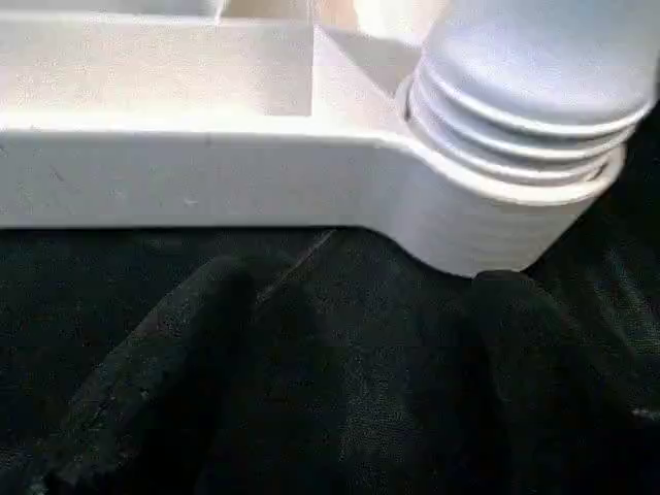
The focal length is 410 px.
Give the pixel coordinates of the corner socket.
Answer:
(495,211)

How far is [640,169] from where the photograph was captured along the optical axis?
0.526 feet
